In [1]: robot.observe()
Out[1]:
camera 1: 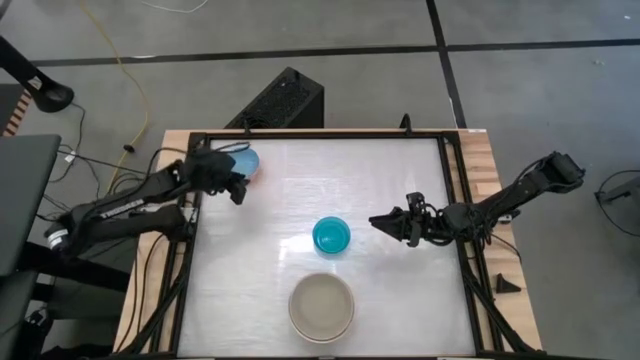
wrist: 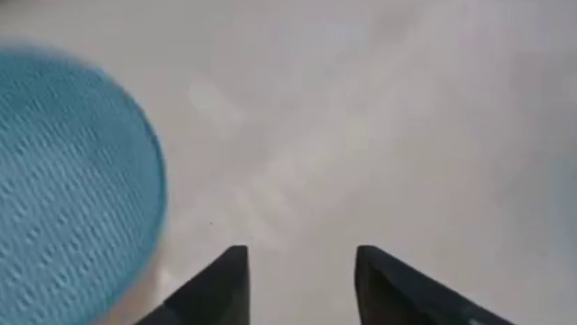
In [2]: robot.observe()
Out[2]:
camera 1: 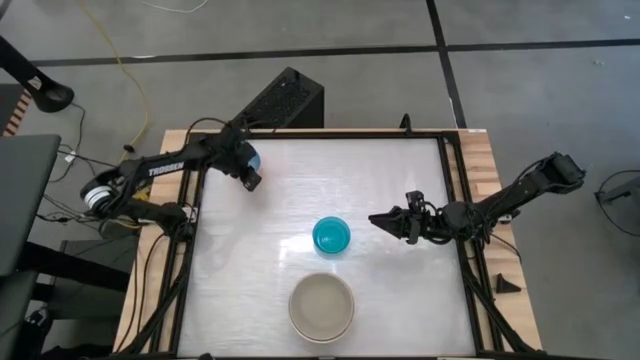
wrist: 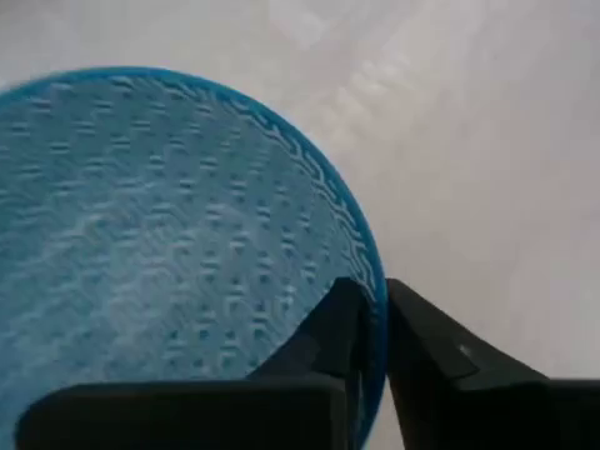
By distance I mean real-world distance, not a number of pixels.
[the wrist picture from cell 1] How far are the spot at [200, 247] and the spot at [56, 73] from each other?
0.101 meters
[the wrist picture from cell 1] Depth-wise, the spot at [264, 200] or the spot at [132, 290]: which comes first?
the spot at [132, 290]
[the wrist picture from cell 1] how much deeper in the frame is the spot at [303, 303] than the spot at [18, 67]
0.046 meters
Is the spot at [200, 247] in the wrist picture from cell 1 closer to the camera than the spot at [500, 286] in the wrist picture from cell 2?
no
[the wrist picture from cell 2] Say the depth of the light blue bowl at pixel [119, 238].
0.133 meters
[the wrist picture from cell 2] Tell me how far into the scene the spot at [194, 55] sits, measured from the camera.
0.153 meters
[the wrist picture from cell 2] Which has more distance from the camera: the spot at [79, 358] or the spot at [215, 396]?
the spot at [79, 358]
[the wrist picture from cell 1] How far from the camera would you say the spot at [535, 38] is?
0.375 meters
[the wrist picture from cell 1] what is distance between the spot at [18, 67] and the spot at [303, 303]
0.165 meters
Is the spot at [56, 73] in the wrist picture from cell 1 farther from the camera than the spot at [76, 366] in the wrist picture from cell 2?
yes
